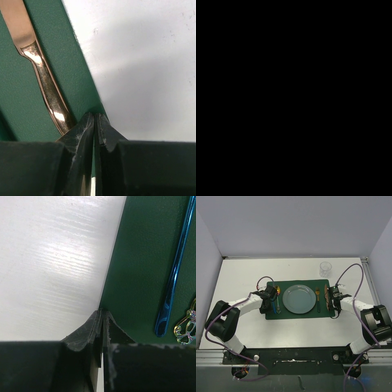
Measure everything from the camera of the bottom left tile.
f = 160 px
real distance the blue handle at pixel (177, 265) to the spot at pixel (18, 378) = 11.8 cm
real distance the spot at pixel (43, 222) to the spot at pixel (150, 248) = 7.9 cm
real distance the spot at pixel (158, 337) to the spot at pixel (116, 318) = 4.4 cm
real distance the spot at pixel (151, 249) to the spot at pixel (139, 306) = 4.9 cm
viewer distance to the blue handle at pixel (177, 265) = 11.5 cm
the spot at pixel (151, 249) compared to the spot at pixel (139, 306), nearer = the spot at pixel (151, 249)
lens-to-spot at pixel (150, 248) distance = 11.4 cm
